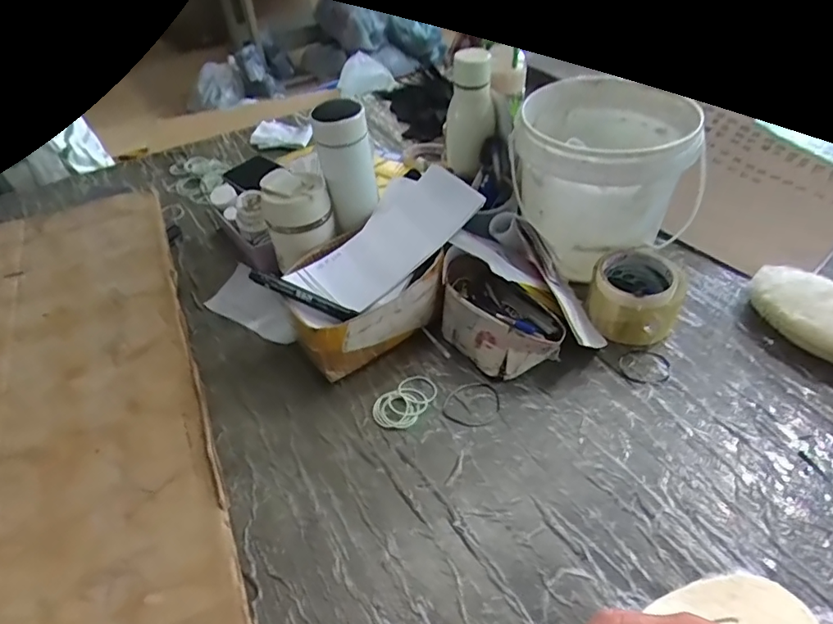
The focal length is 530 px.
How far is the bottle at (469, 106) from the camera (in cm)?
67.1
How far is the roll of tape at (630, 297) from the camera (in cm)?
62.4
